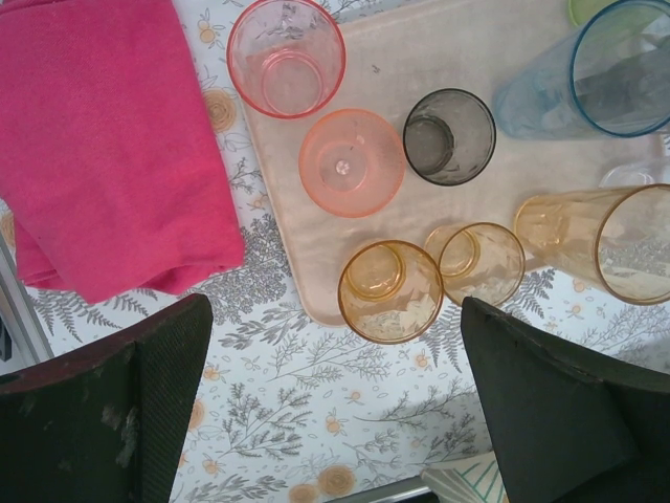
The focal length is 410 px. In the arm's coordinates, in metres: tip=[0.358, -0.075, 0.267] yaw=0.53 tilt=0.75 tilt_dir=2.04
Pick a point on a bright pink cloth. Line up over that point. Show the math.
Bright pink cloth: at (115, 189)
Spot straight below the gripper: (322, 239)
Gap right in the image ≈ -0.170 m
Gap up in the image ≈ 0.048 m
Image right, in the arm's axes = (cos(yaw), sin(yaw)) = (cos(0.53), sin(0.53)) = (0.863, 0.506)
Image up, in the arm's axes = (-sin(yaw), cos(yaw)) = (-0.506, 0.863)
Move = gap right * image right + gap up * image up = -0.170 * (0.863, 0.506) + 0.048 * (-0.506, 0.863) = (-0.171, -0.045) m
Target = tip + move = (0.358, -0.075) + (-0.171, -0.045) = (0.187, -0.120) m
Distance to move = sqrt((-0.171)^2 + (-0.045)^2) = 0.177 m
Lined up before moving (within 0.02 m)? 0.177 >= 0.02, so no
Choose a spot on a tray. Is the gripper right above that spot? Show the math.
Tray: at (410, 51)
Spot straight below the gripper: (322, 239)
Gap right in the image ≈ 0.082 m
Gap up in the image ≈ 0.174 m
Image right, in the arm's axes = (cos(yaw), sin(yaw)) = (cos(0.53), sin(0.53)) = (0.863, 0.506)
Image up, in the arm's axes = (-sin(yaw), cos(yaw)) = (-0.506, 0.863)
Move = gap right * image right + gap up * image up = 0.082 * (0.863, 0.506) + 0.174 * (-0.506, 0.863) = (-0.017, 0.192) m
Target = tip + move = (0.358, -0.075) + (-0.017, 0.192) = (0.341, 0.117) m
Distance to move = sqrt((-0.017)^2 + 0.192^2) = 0.193 m
Lined up (within 0.02 m)? 0.193 >= 0.02, so no
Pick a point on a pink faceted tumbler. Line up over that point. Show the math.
Pink faceted tumbler: at (287, 55)
Spot straight below the gripper: (322, 239)
Gap right in the image ≈ -0.031 m
Gap up in the image ≈ 0.168 m
Image right, in the arm's axes = (cos(yaw), sin(yaw)) = (cos(0.53), sin(0.53)) = (0.863, 0.506)
Image up, in the arm's axes = (-sin(yaw), cos(yaw)) = (-0.506, 0.863)
Move = gap right * image right + gap up * image up = -0.031 * (0.863, 0.506) + 0.168 * (-0.506, 0.863) = (-0.112, 0.129) m
Target = tip + move = (0.358, -0.075) + (-0.112, 0.129) = (0.246, 0.054) m
Distance to move = sqrt((-0.112)^2 + 0.129^2) = 0.171 m
Lined up before moving (within 0.02 m)? 0.171 >= 0.02, so no
